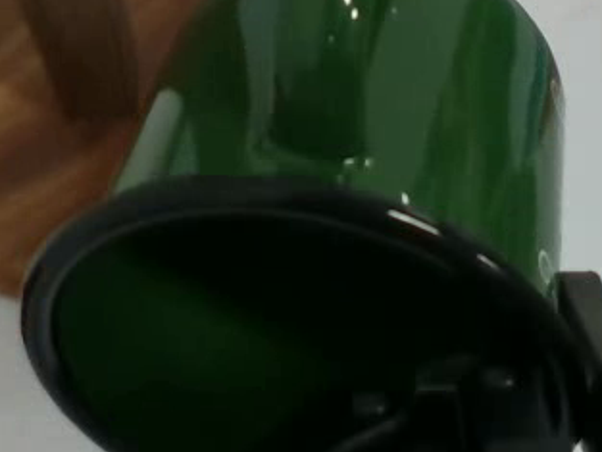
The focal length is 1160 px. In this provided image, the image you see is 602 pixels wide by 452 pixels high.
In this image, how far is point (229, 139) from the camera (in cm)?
16.2

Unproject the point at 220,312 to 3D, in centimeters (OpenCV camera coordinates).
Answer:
(-1.5, 1.6, 21.8)

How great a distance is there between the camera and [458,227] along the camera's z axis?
156 mm

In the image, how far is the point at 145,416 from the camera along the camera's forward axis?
0.214m

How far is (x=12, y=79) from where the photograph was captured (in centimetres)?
37.9

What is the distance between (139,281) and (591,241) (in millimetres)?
216

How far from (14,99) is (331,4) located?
0.244 metres

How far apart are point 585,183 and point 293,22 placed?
0.259m

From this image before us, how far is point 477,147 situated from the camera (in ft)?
0.571

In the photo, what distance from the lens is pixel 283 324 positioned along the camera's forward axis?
0.725 ft

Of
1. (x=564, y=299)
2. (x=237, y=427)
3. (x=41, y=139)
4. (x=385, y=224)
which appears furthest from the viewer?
(x=41, y=139)

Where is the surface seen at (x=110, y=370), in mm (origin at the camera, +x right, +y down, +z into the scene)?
(-34, 25, 208)

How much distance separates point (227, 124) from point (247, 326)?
64 mm

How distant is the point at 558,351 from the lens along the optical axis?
0.536 ft

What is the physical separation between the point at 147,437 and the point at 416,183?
0.082 metres

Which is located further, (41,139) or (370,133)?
(41,139)

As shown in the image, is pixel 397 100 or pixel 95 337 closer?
pixel 397 100

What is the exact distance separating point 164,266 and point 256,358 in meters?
0.026

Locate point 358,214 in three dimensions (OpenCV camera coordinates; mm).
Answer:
(7, -1, 150)

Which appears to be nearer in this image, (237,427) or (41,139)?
(237,427)

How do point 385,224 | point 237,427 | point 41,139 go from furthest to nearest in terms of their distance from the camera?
1. point 41,139
2. point 237,427
3. point 385,224

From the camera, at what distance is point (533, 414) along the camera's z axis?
0.141m

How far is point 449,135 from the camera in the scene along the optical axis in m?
0.171
